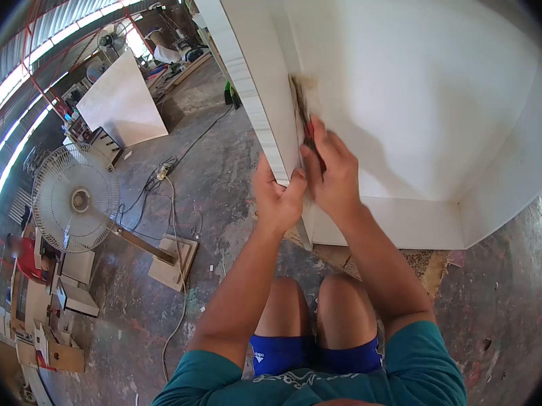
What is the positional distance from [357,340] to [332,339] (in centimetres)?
6.8

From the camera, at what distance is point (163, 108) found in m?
1.96

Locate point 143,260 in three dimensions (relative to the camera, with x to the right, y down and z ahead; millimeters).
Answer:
(-954, 427, 1309)

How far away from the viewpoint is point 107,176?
25.21 inches

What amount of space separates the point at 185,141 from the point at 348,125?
1835 millimetres

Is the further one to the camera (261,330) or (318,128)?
(261,330)

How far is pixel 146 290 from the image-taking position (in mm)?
1143

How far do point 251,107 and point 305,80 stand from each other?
118mm

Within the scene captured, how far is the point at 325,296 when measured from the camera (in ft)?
1.67

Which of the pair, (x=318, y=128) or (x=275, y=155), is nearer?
(x=275, y=155)

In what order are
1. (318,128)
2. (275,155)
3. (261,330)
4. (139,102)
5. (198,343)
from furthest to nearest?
(139,102), (261,330), (198,343), (318,128), (275,155)

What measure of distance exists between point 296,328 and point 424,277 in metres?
0.37

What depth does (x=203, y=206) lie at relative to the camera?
132.0cm

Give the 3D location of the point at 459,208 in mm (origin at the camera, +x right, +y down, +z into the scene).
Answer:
(543, 11, 416)

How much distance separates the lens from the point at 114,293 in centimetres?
123.3

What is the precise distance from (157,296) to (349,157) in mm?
1340

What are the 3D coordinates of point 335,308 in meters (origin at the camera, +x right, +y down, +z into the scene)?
(0.170, 0.279, 0.483)

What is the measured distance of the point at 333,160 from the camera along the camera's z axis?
264 millimetres

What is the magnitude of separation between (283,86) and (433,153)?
1.122 feet

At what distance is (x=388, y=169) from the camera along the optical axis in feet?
1.36

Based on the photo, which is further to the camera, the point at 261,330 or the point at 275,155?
the point at 261,330

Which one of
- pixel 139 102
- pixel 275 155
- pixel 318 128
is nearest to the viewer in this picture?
pixel 275 155

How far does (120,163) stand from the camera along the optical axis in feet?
7.26
